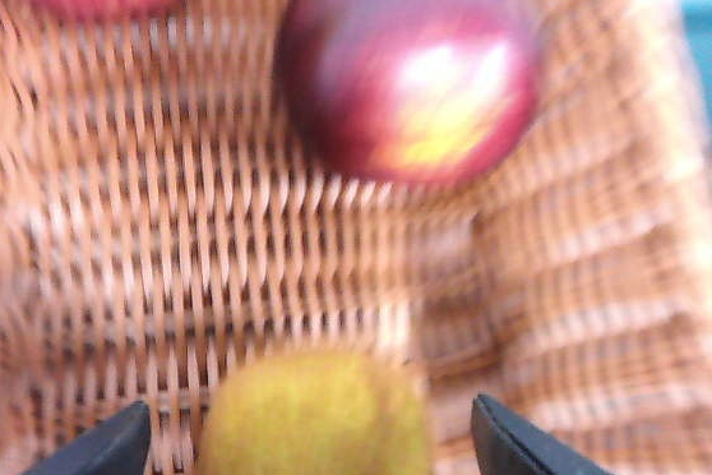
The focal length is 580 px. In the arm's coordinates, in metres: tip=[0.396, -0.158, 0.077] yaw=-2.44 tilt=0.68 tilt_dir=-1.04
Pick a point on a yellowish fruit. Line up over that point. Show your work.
Yellowish fruit: at (310, 467)
Spot straight below the gripper: (318, 414)
Error right in the picture ≈ -0.003 m
Error up in the picture ≈ -0.010 m
Picture right, in the arm's axes = (cos(yaw), sin(yaw)) = (cos(-2.44), sin(-2.44)) = (-0.764, -0.645)
Picture up, in the arm's axes = (-sin(yaw), cos(yaw)) = (0.645, -0.764)
Move = error right × picture right + error up × picture up = -0.003 × (-0.764, -0.645) + (-0.010) × (0.645, -0.764) = (-0.004, 0.010) m
New position = tip + move = (0.396, -0.158) + (-0.004, 0.010) = (0.392, -0.148) m
Length of the move = √((-0.004)² + 0.010²) = 0.011 m
Lined up before the move (within 0.02 m)? 0.011 < 0.02, so yes
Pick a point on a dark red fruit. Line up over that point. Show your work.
Dark red fruit: at (412, 72)
Spot straight below the gripper: (318, 414)
Error right in the picture ≈ 0.019 m
Error up in the picture ≈ 0.073 m
Picture right, in the arm's axes = (cos(yaw), sin(yaw)) = (cos(-2.44), sin(-2.44)) = (-0.764, -0.645)
Picture up, in the arm's axes = (-sin(yaw), cos(yaw)) = (0.645, -0.764)
Move = error right × picture right + error up × picture up = 0.019 × (-0.764, -0.645) + 0.073 × (0.645, -0.764) = (0.033, -0.068) m
New position = tip + move = (0.396, -0.158) + (0.033, -0.068) = (0.429, -0.226) m
Length of the move = √(0.033² + (-0.068)²) = 0.076 m
Lined up before the move (within 0.02 m)? 0.076 ≥ 0.02, so no
